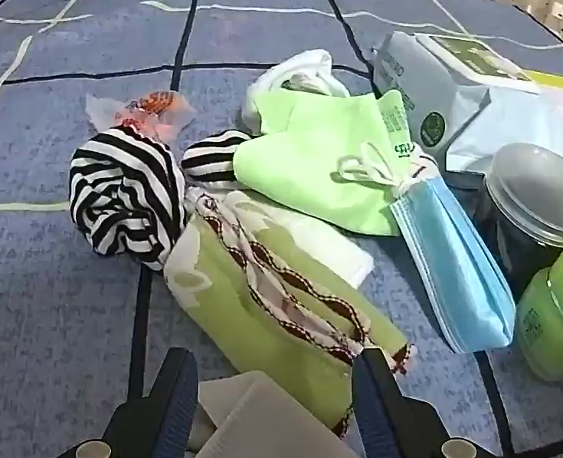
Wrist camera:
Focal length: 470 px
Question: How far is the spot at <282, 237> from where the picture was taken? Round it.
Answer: 8 in

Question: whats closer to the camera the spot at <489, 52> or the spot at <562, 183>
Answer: The spot at <562, 183>

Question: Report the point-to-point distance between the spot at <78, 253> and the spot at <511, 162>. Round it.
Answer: 9 in

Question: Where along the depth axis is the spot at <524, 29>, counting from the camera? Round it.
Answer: 22 in

